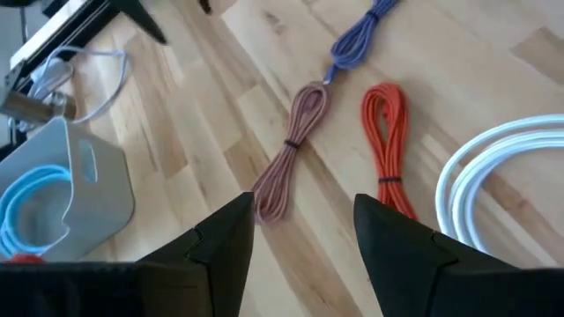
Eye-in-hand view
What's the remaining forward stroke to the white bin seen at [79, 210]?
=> 16 cm
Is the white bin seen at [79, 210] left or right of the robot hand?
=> left
